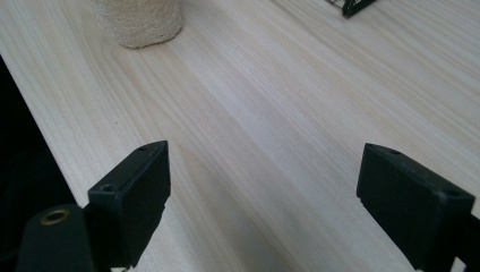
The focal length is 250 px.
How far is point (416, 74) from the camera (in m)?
0.18
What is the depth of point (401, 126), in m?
0.17
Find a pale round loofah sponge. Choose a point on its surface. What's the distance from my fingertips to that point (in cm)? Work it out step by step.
Where the fingertips would meet: pixel (259, 150), depth ~ 11.2 cm
Pale round loofah sponge: pixel (142, 22), depth ~ 17.5 cm
Ahead = object depth - fingertip depth = 17.5 - 11.2 = 6.3 cm
Right of the fingertips ~ -7.8 cm
Down from the fingertips ~ -8.8 cm
Total distance = sqrt(ahead**2 + right**2 + down**2) = sqrt(6.3**2 + (-7.8)**2 + (-8.8)**2) = 13.3 cm
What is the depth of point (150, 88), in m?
0.18
